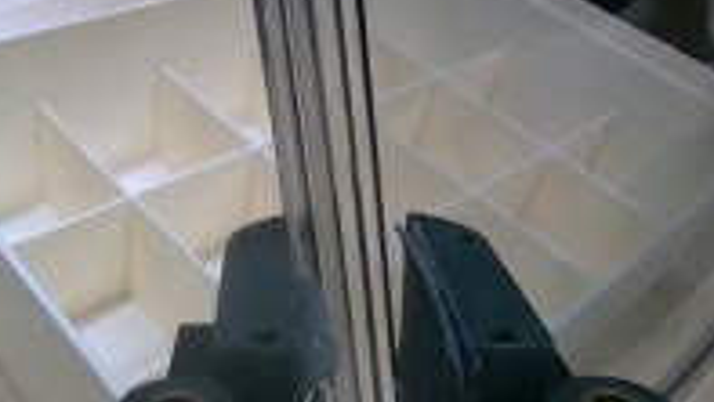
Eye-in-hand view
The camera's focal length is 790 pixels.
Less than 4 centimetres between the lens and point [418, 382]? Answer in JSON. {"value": false}
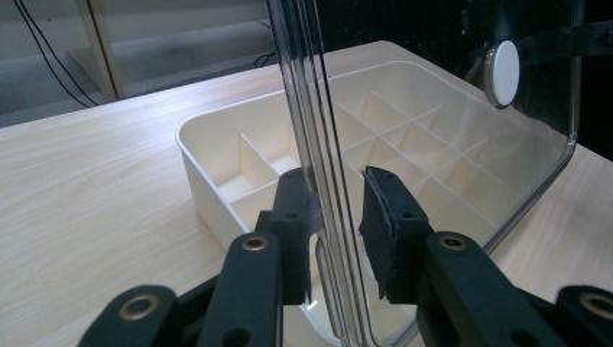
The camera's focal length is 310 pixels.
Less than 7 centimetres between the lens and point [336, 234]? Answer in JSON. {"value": false}
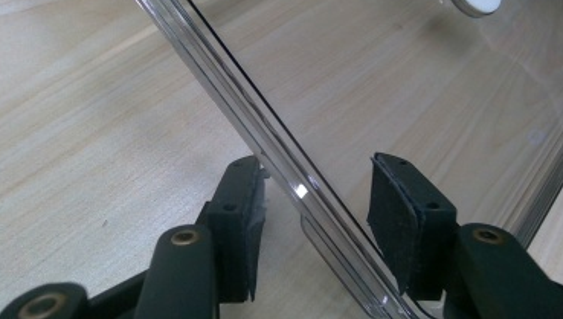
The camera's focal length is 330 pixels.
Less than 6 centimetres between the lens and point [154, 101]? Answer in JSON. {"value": false}
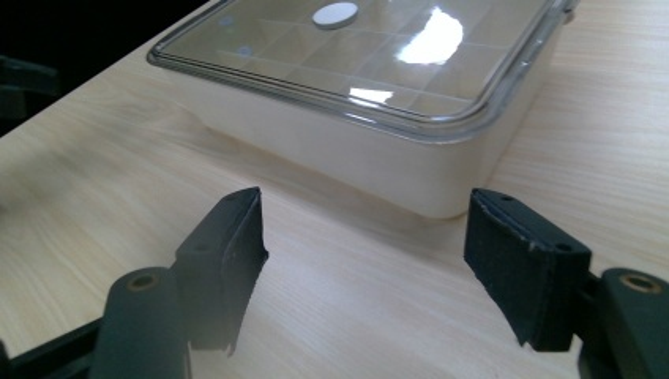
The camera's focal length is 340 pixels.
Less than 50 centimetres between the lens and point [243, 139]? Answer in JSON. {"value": true}
